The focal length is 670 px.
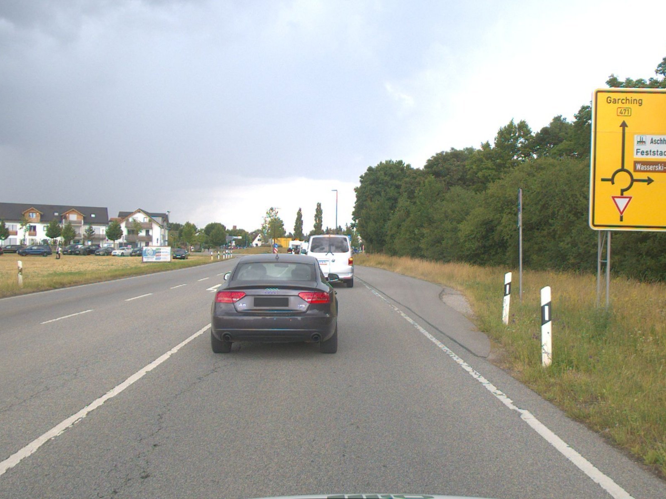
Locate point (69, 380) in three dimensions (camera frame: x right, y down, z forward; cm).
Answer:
(-302, 143, 777)

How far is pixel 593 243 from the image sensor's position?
2908 cm

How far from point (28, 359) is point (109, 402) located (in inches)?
123

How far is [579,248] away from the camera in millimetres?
29461

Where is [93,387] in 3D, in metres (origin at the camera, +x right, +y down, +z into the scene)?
(-2.62, 1.44, 7.39)

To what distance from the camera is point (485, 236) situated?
44850 mm

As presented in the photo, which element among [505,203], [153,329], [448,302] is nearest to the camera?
[153,329]

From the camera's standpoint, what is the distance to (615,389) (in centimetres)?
706

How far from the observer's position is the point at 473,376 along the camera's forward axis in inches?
317

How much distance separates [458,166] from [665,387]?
72133mm

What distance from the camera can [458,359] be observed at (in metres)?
9.32

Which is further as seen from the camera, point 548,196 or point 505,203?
point 505,203

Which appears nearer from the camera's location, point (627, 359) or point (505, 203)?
point (627, 359)

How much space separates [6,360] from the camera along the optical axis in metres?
9.06

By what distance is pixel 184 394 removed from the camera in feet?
23.2

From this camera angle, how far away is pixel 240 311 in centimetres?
886

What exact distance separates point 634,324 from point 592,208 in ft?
9.08

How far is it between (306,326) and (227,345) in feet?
4.44

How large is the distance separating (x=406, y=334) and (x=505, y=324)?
80.4 inches

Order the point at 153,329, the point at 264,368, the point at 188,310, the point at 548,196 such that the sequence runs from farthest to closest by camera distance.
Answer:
the point at 548,196, the point at 188,310, the point at 153,329, the point at 264,368

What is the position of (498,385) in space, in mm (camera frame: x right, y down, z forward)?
(1861, 1458, 7536)

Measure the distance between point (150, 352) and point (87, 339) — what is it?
83.4 inches

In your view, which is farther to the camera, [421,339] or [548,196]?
[548,196]
